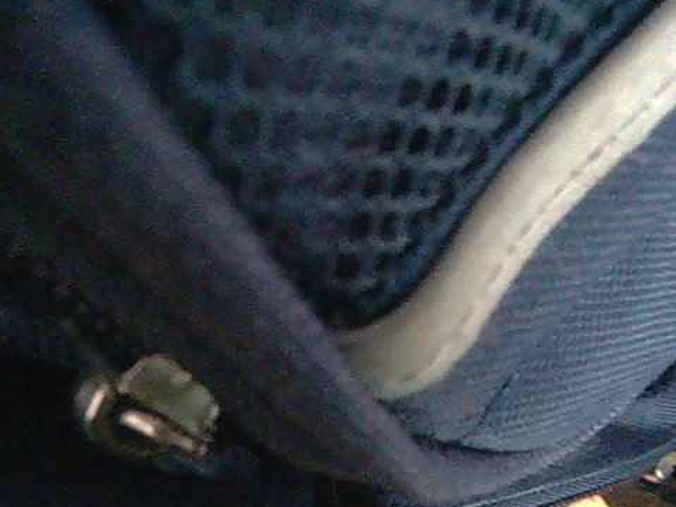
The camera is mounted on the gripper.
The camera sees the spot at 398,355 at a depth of 0.064 meters.
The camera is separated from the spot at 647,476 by 0.137 meters.
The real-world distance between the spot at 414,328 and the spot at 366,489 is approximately 0.026 meters.
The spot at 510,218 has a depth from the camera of 0.063 meters.
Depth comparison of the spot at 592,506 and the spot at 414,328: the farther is the spot at 592,506.
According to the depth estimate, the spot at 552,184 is 0.063 meters from the camera.
